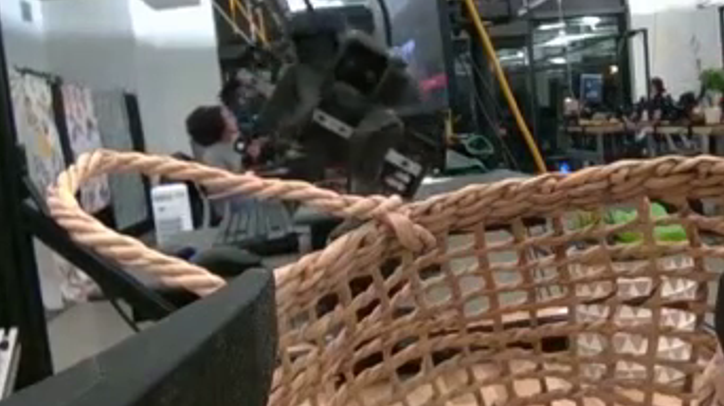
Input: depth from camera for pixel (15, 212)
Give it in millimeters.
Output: Approximately 729 mm.
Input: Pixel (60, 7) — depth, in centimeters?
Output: It's 554.7 cm away.
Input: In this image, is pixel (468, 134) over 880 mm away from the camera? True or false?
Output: true
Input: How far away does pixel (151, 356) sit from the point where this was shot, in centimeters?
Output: About 7.8 cm from the camera.
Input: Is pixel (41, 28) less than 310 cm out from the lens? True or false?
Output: false
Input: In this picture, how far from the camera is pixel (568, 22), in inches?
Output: I'd estimate 214.0 in.
